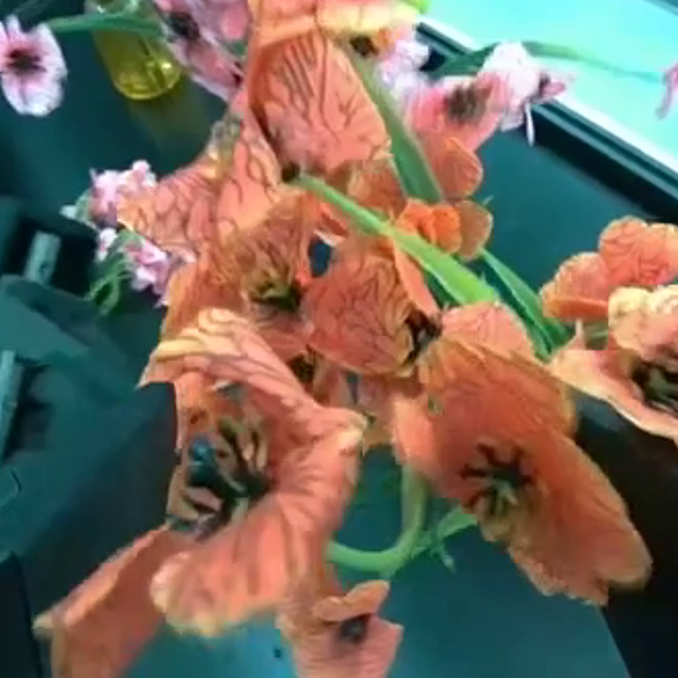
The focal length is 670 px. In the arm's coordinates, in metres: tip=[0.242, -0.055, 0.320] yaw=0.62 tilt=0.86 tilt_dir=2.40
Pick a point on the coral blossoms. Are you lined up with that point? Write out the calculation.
Coral blossoms: pixel (478, 453)
Going straight down, the gripper lands at: (453, 587)
Error right in the picture ~ 0.015 m
Error up in the picture ~ -0.006 m, ignoring height (the point only appears above the landing spot because of the viewpoint)
Picture right, in the arm's axes = (cos(yaw), sin(yaw)) = (cos(0.62), sin(0.62)) = (0.814, 0.581)
Picture up, in the arm's axes = (-sin(yaw), cos(yaw)) = (-0.581, 0.814)
Move = error right * picture right + error up * picture up = 0.015 * (0.814, 0.581) + (-0.006) * (-0.581, 0.814) = (0.016, 0.004) m
Goal = tip + move = (0.242, -0.055) + (0.016, 0.004) = (0.258, -0.051) m
Length of the move = sqrt(0.016**2 + 0.004**2) = 0.016 m
Lined up (within 0.02 m)? 0.016 < 0.02, so yes
